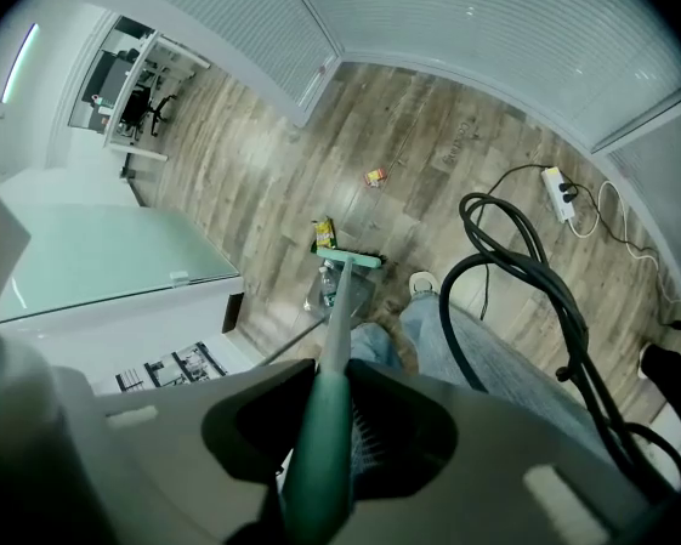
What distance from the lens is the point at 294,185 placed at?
0.863m

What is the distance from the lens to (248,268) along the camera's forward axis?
104.2cm

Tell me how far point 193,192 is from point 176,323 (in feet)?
3.758

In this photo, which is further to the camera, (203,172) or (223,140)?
(203,172)

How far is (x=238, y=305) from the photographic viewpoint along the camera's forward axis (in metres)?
1.088

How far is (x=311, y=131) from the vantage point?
79.6 cm

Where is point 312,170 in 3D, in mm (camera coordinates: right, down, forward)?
(-133, -494, 817)

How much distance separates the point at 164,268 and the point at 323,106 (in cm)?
116.4

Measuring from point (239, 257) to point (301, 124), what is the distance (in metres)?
0.852

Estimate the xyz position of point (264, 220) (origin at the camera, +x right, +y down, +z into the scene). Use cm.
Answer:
(-42.4, -29.2, 95.5)

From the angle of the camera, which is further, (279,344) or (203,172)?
(203,172)

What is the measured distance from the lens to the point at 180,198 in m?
1.326

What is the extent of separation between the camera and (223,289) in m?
0.941

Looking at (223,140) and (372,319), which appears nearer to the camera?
(372,319)

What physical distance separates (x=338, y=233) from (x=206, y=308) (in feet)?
2.707

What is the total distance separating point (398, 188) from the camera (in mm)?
691

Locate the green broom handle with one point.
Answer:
[333,355]

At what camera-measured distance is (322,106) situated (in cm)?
75.7
